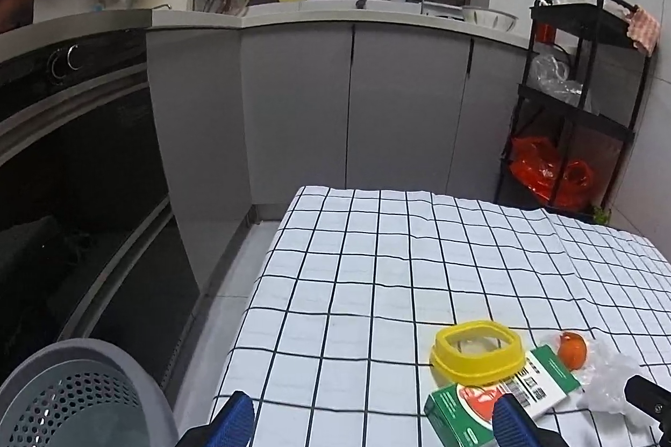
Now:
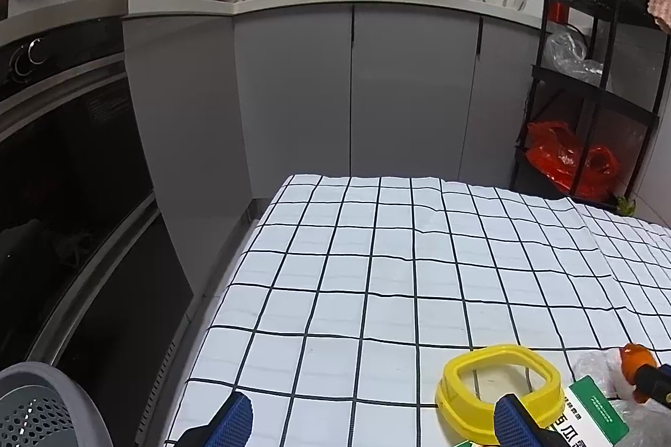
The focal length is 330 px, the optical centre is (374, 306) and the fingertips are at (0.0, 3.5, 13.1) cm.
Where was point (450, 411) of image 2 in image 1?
[440, 363]
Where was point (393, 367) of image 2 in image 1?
[397, 337]
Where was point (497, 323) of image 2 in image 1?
[475, 307]
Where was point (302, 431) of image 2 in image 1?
[330, 382]
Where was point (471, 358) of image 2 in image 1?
[456, 329]
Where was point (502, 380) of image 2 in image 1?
[478, 343]
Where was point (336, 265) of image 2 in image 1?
[348, 262]
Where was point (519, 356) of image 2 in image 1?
[492, 328]
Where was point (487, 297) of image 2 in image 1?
[469, 289]
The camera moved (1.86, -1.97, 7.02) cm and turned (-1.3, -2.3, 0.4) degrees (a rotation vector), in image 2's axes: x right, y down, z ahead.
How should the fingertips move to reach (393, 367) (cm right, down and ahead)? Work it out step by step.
In image 1: (397, 337)
Lens distortion: small
Without the rotation = (397, 337) rotated by (1.3, 2.3, -0.4) degrees = (410, 329)
Disparity in y = 329 - 367 = -38 px
Pixels from centre = 329 - 306 = 23 px
Depth = (focal length × move down - pixels from centre × move ahead) / disparity = (330 × (-1.97) - 23 × 7.02) / (-38) = (-650.1 - 161.46) / (-38) = -811.56 / (-38) = 21.4 cm
Right of the camera = (x - centre x) × depth / focal length = (393 - 374) × 21.4 / 330 = 1.2 cm
Down from the camera = (y - centre y) × depth / focal length = (367 - 306) × 21.4 / 330 = 4.0 cm
From the fingertips = (right, down, depth) - fingertips = (1.2, 4.0, 21.4) - (0.0, 3.5, 13.1) = (1.2, 0.5, 8.3) cm
Between the fingers? no
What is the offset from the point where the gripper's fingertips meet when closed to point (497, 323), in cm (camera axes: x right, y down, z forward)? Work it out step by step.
In image 1: (475, 307)
Lens distortion: small
Without the rotation = (475, 307) rotated by (1.3, 2.3, -0.4) degrees = (490, 299)
Disparity in y = 299 - 323 = -24 px
Pixels from centre = 299 - 306 = -7 px
Depth = (focal length × move down - pixels from centre × move ahead) / disparity = (330 × (-1.97) - (-7) × 7.02) / (-24) = (-650.1 - (-49.14)) / (-24) = -600.96 / (-24) = 25.0 cm
Right of the camera ≈ 9.7 cm
Down from the camera ≈ 1.3 cm
From the fingertips = (right, down, depth) - fingertips = (9.7, 1.3, 25.0) - (0.0, 3.5, 13.1) = (9.7, -2.2, 11.9) cm
Between the fingers? no
